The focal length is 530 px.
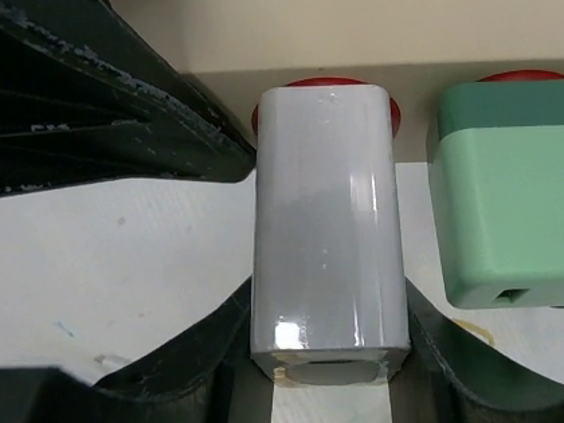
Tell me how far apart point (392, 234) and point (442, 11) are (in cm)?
5.1

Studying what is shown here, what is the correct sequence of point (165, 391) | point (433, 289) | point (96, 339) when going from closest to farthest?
point (165, 391)
point (433, 289)
point (96, 339)

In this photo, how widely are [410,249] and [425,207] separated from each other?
29 millimetres

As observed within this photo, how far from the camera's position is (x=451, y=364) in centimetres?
7.9

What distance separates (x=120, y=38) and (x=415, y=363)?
7.6 centimetres

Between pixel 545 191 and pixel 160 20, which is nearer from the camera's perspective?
pixel 545 191

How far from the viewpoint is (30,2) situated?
0.08 m

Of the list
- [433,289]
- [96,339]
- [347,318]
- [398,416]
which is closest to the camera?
[347,318]

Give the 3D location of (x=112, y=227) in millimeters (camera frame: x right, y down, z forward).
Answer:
(-114, 11, 372)

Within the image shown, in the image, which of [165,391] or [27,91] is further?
[27,91]

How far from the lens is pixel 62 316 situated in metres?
0.37

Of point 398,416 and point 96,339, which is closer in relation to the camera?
point 398,416

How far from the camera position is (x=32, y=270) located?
37.6 cm

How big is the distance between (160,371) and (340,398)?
0.27 metres

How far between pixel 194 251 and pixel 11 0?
292mm

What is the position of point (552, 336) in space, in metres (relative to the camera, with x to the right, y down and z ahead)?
(0.169, 0.078, 0.312)

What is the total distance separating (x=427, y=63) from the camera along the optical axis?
10.8 cm

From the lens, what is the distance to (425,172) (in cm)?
34.3

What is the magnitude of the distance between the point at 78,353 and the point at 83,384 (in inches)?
13.71

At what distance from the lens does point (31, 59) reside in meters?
0.09

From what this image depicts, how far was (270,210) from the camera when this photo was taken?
10.2cm

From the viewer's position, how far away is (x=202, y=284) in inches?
13.98

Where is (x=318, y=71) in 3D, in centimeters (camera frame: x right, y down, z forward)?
(0.8, -2.9, 11.2)
